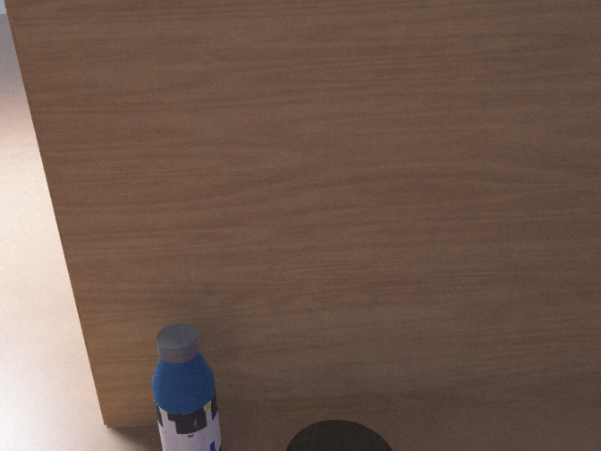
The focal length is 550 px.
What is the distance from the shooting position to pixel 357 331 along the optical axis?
1.506 ft

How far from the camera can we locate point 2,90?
5.605 ft

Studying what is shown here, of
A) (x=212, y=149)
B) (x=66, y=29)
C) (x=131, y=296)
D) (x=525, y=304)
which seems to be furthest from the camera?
(x=525, y=304)

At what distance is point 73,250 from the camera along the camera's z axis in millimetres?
401

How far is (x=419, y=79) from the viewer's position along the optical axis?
369mm

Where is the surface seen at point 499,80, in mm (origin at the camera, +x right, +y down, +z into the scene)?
(131, -96, 375)

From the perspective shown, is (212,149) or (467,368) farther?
(467,368)

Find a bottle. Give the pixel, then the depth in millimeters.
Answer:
(184, 392), 391 millimeters

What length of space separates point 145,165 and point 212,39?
0.097m

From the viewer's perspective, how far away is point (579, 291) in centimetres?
46.0

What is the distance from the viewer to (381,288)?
0.442 m

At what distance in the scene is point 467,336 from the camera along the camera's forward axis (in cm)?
47.2

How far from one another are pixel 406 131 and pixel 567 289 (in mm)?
197

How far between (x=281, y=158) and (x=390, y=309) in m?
0.158

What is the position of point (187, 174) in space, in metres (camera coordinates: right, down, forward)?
(-0.080, -0.036, 0.383)

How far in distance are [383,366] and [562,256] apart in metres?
0.167

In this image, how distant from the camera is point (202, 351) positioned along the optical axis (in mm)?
454

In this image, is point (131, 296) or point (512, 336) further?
point (512, 336)
